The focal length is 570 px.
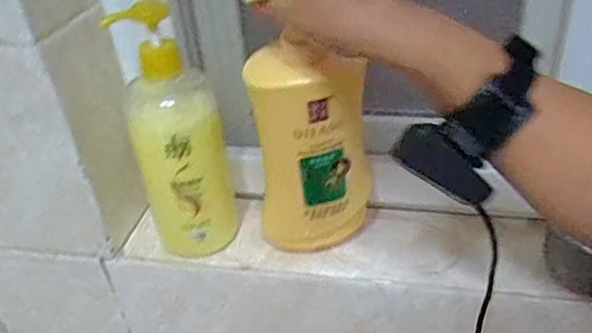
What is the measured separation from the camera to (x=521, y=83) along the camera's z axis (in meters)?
0.350

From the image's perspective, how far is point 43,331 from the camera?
0.683 m

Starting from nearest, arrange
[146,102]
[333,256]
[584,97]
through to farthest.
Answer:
[584,97]
[146,102]
[333,256]

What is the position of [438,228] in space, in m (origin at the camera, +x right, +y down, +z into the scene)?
(0.144, 0.063, 0.575)

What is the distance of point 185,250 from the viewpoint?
578mm

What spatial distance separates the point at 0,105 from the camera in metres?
0.510

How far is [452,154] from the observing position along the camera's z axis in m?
0.375

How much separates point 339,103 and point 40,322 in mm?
464

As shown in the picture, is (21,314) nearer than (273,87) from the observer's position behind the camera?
No

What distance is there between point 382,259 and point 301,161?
145mm

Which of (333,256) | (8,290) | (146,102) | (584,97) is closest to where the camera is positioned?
(584,97)

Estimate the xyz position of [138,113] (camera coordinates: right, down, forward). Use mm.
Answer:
(-135, -45, 502)

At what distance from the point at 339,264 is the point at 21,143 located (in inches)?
12.25

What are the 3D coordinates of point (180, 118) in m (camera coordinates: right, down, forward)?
(-0.099, -0.042, 0.503)

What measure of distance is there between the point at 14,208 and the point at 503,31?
510 mm

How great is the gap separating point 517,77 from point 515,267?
222 millimetres

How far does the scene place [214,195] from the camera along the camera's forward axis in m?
0.547

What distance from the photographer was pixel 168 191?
1.733ft

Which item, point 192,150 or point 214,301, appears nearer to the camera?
point 192,150

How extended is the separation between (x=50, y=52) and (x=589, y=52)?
1.668 feet

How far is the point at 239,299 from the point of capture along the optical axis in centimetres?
58.7

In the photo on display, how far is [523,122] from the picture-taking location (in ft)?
1.147

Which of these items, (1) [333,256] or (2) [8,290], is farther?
(2) [8,290]
